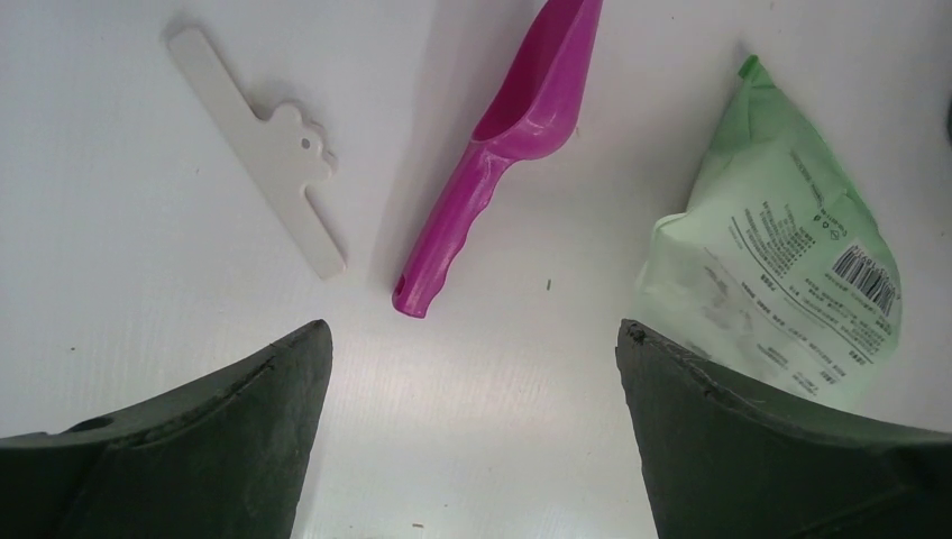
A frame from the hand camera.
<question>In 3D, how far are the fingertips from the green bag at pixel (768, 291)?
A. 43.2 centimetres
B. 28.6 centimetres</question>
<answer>B. 28.6 centimetres</answer>
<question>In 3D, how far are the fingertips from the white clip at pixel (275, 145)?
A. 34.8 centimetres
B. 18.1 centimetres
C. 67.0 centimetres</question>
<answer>B. 18.1 centimetres</answer>
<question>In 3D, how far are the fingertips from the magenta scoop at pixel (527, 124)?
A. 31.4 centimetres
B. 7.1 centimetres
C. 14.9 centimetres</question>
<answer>C. 14.9 centimetres</answer>
